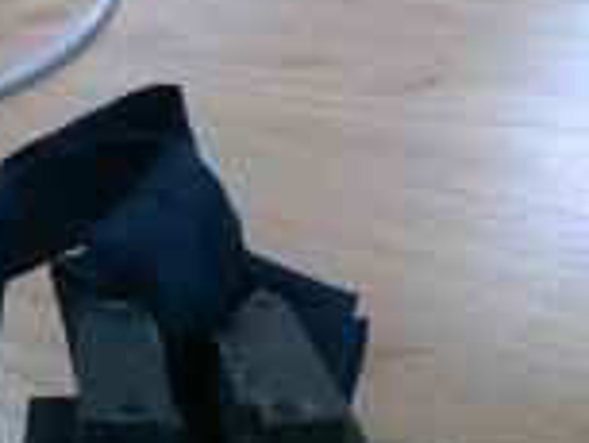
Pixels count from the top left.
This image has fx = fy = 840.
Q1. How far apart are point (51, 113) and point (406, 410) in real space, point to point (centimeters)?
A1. 13.1 cm.

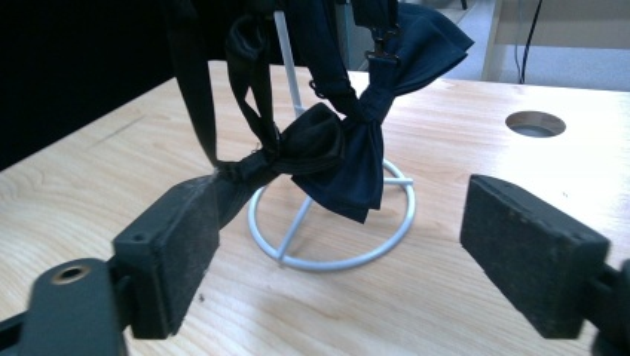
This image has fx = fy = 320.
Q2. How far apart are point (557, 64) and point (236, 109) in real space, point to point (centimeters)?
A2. 192.0 cm.

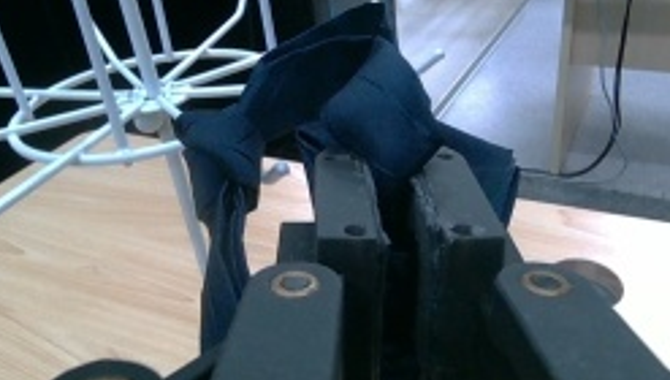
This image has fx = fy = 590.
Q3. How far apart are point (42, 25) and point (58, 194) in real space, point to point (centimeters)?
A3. 87.4 cm.

